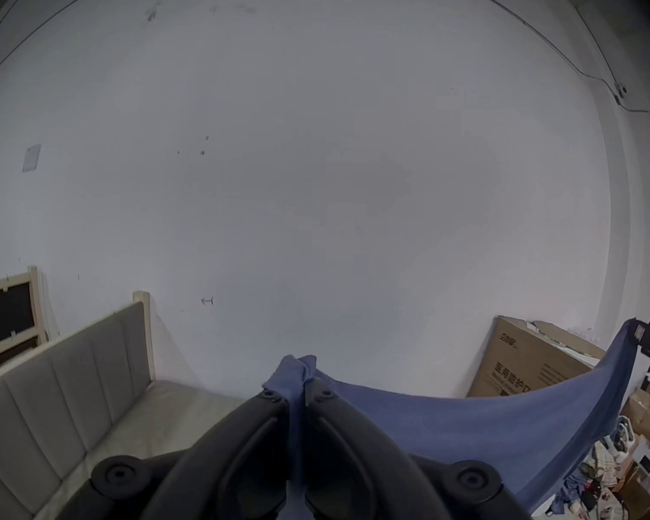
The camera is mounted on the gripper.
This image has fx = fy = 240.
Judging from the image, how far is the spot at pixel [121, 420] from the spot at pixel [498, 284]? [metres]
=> About 1.612 metres.
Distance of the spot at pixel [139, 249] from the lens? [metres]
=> About 0.778 metres.
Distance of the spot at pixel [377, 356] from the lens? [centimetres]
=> About 92.0 centimetres.
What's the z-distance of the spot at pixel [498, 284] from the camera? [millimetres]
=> About 939 millimetres.
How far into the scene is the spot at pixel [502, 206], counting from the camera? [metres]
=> About 0.897 metres.
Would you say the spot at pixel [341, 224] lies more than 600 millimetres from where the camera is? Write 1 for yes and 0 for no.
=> 1
